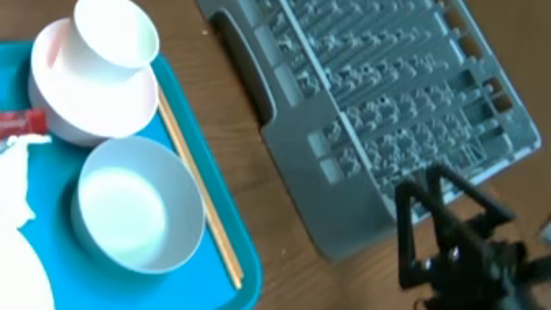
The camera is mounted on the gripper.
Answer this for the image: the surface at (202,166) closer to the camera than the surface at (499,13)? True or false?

True

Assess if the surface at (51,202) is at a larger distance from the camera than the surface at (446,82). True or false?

False

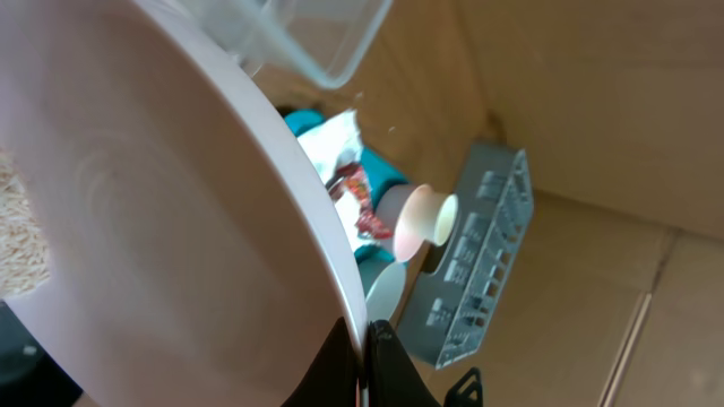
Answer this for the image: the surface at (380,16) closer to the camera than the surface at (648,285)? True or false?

True

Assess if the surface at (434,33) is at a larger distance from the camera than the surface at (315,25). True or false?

True

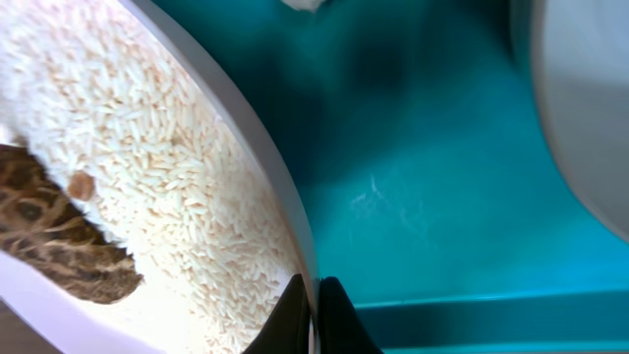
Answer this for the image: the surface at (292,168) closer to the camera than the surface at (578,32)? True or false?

False

